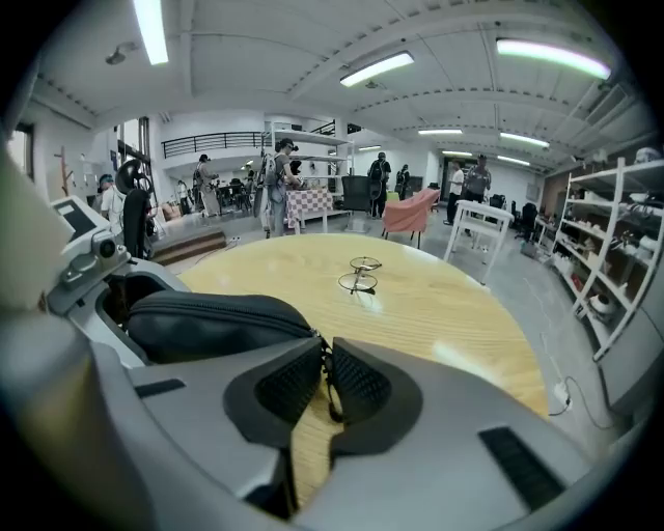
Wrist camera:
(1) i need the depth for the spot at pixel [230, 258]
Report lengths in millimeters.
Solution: 324mm
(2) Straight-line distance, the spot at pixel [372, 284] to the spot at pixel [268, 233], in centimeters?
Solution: 277.5cm
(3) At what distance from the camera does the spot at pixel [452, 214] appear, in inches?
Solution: 138.1in
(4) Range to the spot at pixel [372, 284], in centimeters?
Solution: 23.9cm
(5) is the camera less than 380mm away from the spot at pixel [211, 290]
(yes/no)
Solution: yes
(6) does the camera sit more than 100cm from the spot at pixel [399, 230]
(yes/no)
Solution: yes
